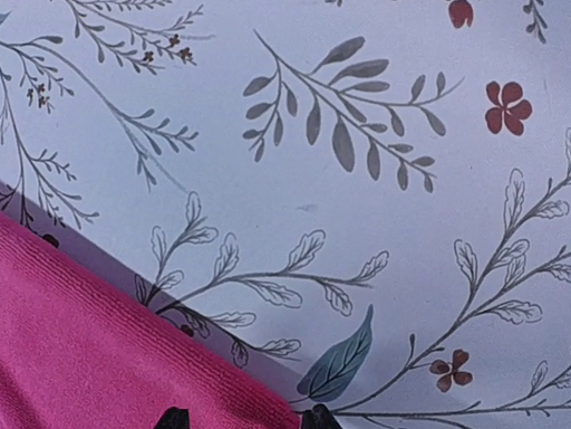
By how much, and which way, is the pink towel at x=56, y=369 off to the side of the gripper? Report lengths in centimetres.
Left 7.4 cm
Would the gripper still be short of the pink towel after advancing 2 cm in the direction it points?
Yes
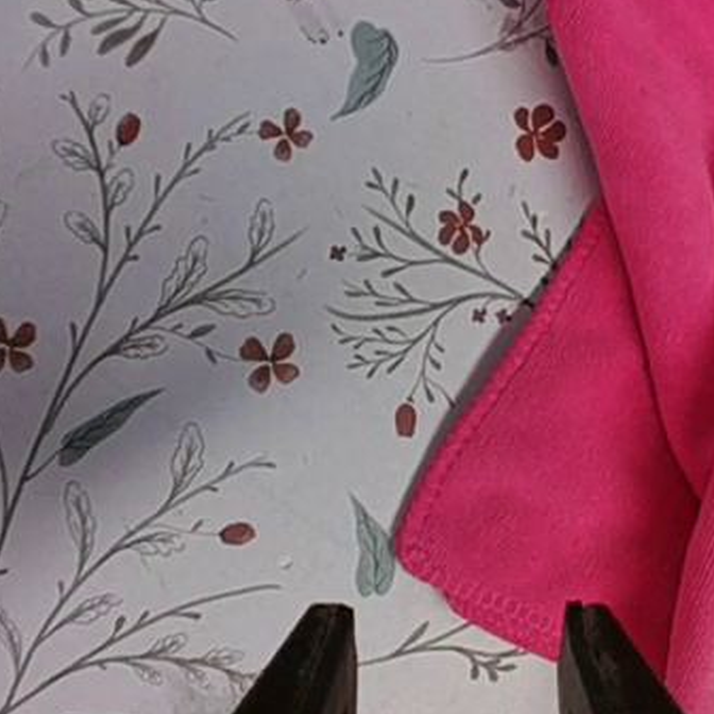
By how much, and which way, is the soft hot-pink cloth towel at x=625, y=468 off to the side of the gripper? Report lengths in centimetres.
Right 4.6 cm
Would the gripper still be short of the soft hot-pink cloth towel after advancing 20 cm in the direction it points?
No
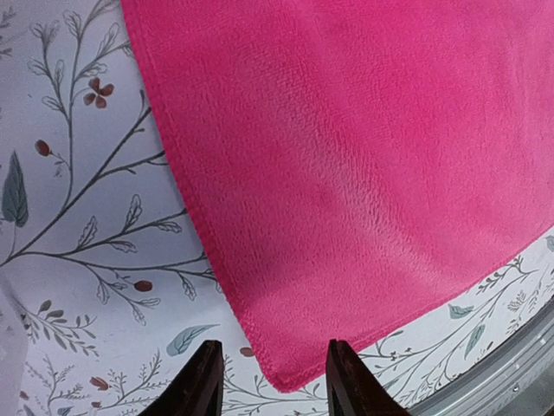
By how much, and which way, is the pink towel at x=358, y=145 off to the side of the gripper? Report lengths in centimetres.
Right 3.3 cm
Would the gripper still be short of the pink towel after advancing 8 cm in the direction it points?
No
